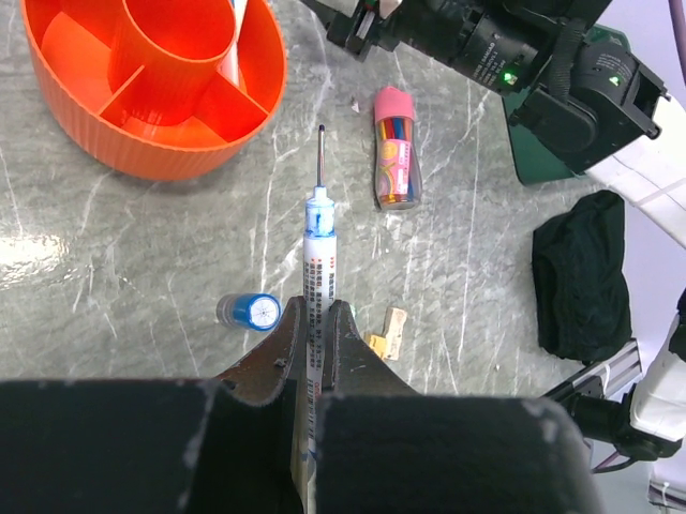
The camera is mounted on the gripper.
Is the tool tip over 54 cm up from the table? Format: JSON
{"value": false}
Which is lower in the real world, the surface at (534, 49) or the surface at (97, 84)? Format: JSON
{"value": "surface at (97, 84)"}
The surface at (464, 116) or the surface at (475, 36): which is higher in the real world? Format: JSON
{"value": "surface at (475, 36)"}
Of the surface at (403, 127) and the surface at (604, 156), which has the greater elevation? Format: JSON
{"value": "surface at (604, 156)"}
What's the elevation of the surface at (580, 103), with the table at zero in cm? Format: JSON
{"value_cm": 22.2}
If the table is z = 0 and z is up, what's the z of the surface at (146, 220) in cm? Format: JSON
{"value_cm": 0.0}
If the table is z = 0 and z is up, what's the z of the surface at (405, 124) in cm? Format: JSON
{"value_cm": 4.1}
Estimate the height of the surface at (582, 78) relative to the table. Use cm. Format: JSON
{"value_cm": 22.5}
